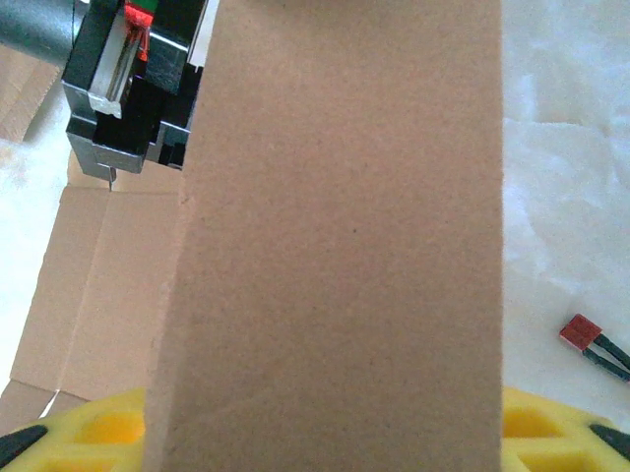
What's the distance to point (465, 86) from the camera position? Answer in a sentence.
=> The camera is 6 centimetres from point (465, 86).
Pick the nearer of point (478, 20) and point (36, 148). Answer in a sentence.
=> Point (478, 20) is in front.
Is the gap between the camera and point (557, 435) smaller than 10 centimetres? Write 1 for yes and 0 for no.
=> 1
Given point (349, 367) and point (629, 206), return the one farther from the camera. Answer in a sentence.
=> Point (629, 206) is deeper.
